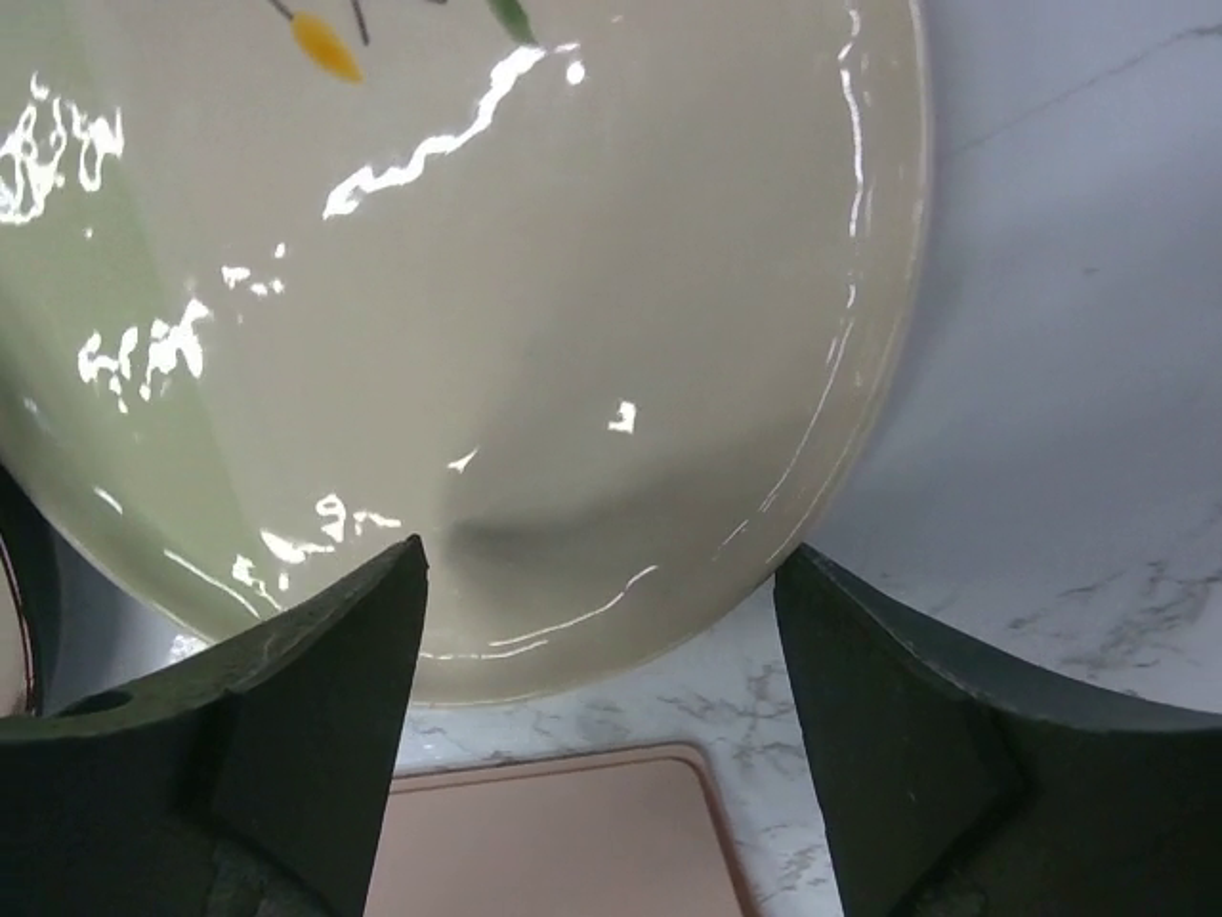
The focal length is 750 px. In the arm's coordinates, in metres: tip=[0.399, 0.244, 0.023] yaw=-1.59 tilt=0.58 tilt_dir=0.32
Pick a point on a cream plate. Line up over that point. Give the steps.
Cream plate: at (548, 306)
Where the gripper would land: (606, 548)
Offset right in the picture ≈ -0.010 m
Offset up in the picture ≈ 0.050 m
Picture right, in the arm's axes = (cos(yaw), sin(yaw)) = (cos(-1.59), sin(-1.59)) = (-0.019, -1.000)
Picture up, in the arm's axes = (-sin(yaw), cos(yaw)) = (1.000, -0.019)
Move = offset right × picture right + offset up × picture up = -0.010 × (-0.019, -1.000) + 0.050 × (1.000, -0.019) = (0.050, 0.009) m
Target = tip + move = (0.399, 0.244) + (0.050, 0.009) = (0.449, 0.253) m
Length of the move = √(0.050² + 0.009²) = 0.051 m
Lined up before moving (within 0.02 m)? 0.051 ≥ 0.02, so no
